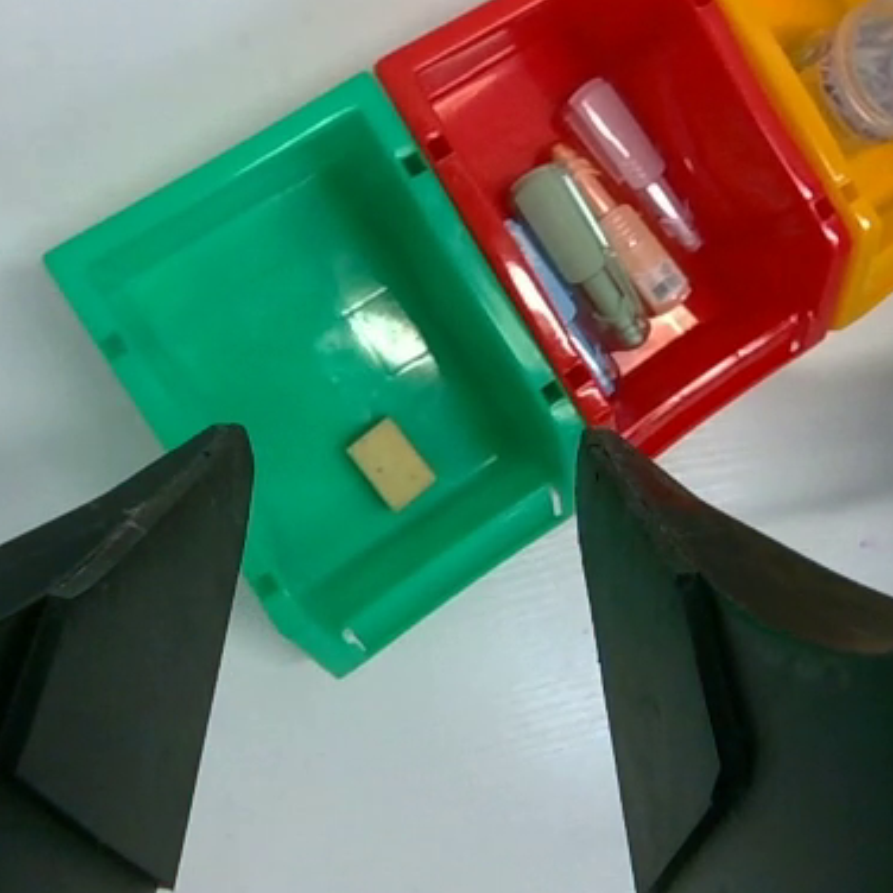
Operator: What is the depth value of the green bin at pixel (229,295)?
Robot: Seen from the camera, the green bin at pixel (229,295) lies at a depth of 36.2 centimeters.
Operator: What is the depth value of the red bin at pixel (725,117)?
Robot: Seen from the camera, the red bin at pixel (725,117) lies at a depth of 34.1 centimeters.
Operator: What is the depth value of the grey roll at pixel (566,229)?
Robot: Seen from the camera, the grey roll at pixel (566,229) lies at a depth of 37.0 centimeters.
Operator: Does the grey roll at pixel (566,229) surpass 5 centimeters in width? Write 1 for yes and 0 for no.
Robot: 0
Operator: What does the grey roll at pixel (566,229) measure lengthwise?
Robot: The real-world length of the grey roll at pixel (566,229) comes to approximately 8.2 centimeters.
